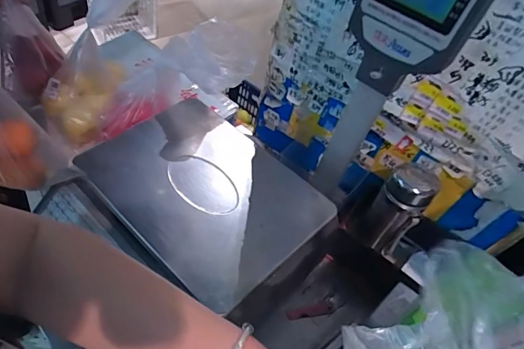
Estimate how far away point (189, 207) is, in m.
0.585
